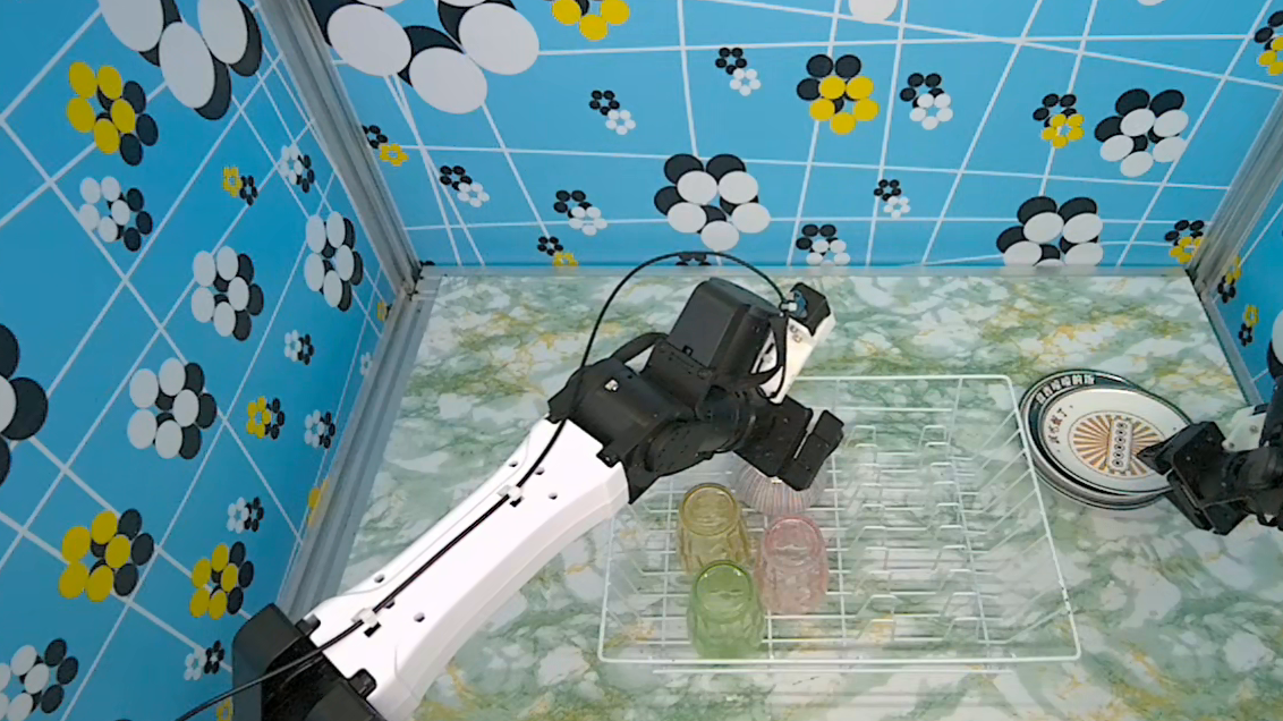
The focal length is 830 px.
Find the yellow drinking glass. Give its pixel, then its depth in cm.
(712, 527), 84.3 cm
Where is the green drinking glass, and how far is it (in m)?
(728, 620), 0.791 m
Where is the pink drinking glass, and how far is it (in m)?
(793, 563), 0.829 m
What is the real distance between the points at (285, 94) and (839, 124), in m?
0.665
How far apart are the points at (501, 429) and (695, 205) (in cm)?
40.6
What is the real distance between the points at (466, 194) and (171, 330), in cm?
45.4
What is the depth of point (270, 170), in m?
0.944
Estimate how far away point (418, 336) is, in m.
1.166
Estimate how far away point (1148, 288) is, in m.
1.209
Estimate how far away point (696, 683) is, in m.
0.859
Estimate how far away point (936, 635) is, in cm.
88.3
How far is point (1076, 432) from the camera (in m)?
1.011
